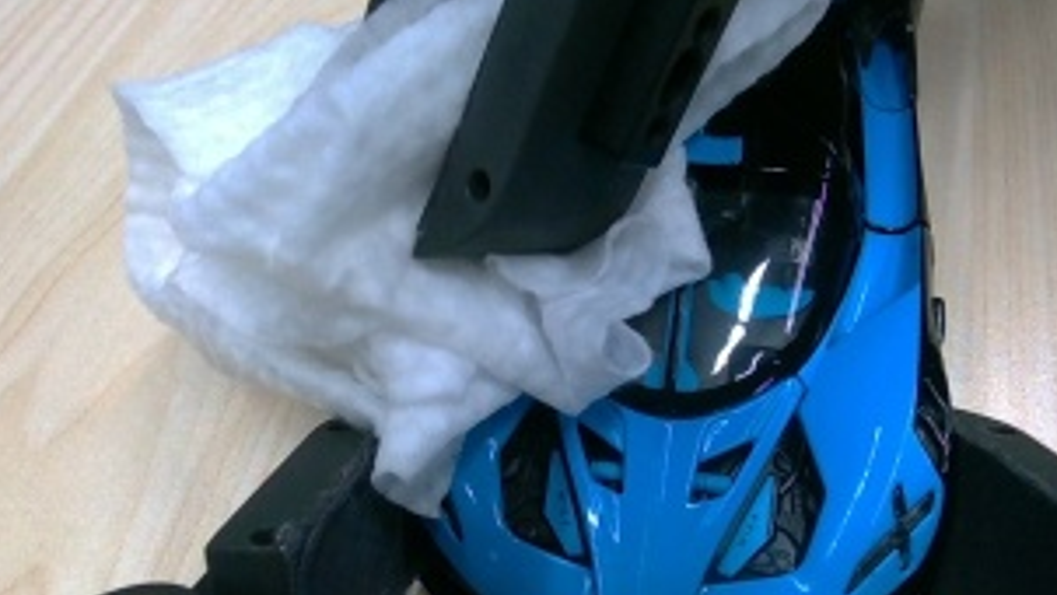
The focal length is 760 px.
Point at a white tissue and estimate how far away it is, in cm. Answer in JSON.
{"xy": [288, 138], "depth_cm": 6.3}
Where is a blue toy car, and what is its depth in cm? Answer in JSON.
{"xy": [680, 533], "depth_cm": 8.1}
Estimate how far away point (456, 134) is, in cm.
6.5
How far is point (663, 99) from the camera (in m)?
0.07
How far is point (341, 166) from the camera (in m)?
0.07
